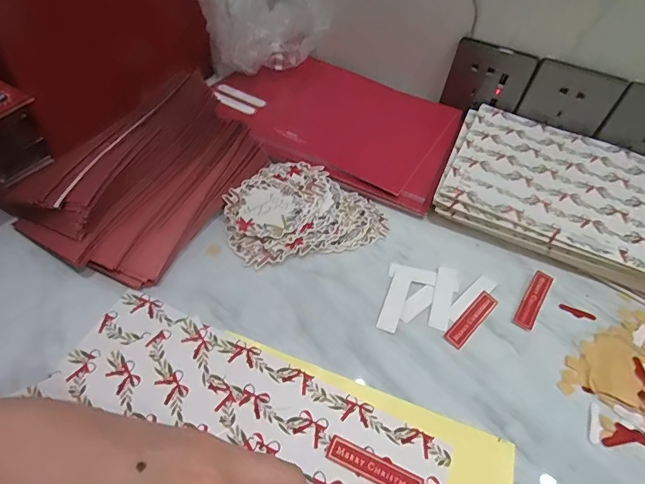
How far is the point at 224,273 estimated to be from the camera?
343 mm

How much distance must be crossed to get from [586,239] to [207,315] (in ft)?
1.049

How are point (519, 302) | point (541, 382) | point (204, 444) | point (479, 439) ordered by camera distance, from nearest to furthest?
point (204, 444)
point (479, 439)
point (541, 382)
point (519, 302)

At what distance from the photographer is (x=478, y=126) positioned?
0.457 m

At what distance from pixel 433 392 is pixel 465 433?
0.031 metres

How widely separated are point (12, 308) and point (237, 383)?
178 millimetres

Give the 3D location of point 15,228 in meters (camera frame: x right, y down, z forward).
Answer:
(-0.262, -0.012, 0.348)

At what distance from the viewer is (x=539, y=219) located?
370mm

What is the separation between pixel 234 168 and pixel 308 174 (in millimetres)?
71

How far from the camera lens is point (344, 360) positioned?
302 mm

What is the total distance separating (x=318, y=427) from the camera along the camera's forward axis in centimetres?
27.0

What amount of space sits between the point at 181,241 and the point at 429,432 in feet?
0.774

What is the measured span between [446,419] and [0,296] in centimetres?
33.4

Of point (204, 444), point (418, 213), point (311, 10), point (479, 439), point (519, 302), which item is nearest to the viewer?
point (204, 444)

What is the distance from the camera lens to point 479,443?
27.4 cm

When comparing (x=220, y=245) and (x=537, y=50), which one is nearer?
(x=220, y=245)

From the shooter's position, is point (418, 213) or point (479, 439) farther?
point (418, 213)

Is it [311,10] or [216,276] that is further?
[311,10]

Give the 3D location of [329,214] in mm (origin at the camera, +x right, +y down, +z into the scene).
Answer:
(7, -25, 379)

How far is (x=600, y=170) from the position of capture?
424mm

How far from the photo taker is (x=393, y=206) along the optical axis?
410mm

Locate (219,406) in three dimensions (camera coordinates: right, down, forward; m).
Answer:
(-0.068, 0.108, 0.272)

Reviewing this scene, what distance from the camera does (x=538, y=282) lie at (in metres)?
0.357
